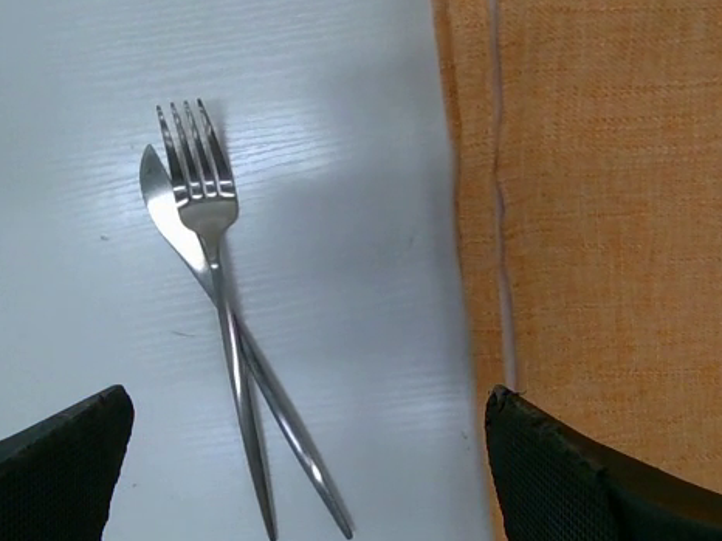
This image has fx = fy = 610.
From the camera's view, which side of the gripper is the fork near (206, 196) on, right or left?
left
Which side of the image, right or left, is farther from the woven orange cloth near (654, 157)?
left
If you cut the picture in two and binned the half with the part of the woven orange cloth near (654, 157), which half, left or right, did you bin?
right
